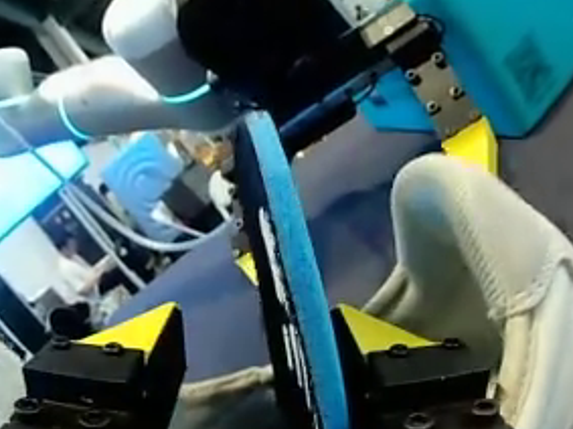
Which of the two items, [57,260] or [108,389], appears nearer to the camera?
[108,389]

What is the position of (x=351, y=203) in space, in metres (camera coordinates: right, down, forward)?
(0.073, -0.012, 0.476)

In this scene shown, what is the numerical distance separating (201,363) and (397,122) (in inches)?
14.59

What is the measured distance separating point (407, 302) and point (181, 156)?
3.206 metres

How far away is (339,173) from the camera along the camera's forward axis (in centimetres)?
60.5

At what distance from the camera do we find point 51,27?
5.917 metres

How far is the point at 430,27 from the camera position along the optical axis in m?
0.169

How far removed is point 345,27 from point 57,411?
7.56 inches

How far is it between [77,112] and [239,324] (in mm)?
312

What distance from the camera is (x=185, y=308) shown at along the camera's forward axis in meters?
0.594

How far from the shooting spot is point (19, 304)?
2.699 meters

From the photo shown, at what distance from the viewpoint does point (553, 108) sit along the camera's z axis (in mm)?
296

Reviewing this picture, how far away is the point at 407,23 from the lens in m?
0.170

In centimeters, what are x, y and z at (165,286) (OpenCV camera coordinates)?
(-23.1, 14.3, 79.3)

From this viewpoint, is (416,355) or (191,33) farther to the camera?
(191,33)

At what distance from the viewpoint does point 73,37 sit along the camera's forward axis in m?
6.452

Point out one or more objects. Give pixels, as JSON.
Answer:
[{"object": "insole", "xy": [296, 264]}]

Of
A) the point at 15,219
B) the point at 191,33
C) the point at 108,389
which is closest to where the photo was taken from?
the point at 108,389
